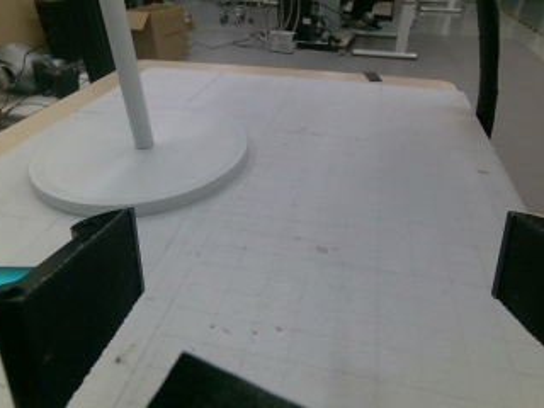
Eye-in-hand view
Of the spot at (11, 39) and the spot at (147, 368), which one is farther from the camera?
The spot at (11, 39)
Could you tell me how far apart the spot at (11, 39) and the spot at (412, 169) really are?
119.8 in
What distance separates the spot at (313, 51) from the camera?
131.1 in
